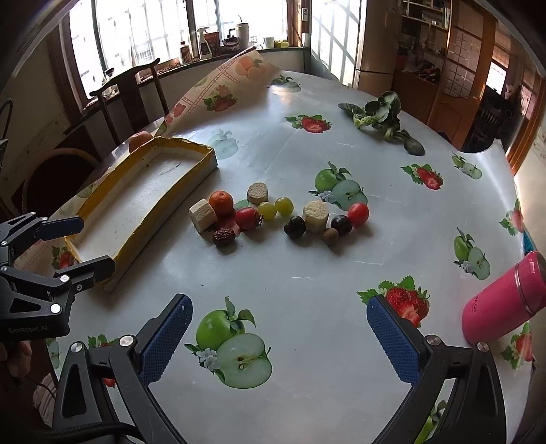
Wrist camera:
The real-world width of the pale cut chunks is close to 3 cm.
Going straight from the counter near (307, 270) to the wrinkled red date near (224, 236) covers 11 cm.
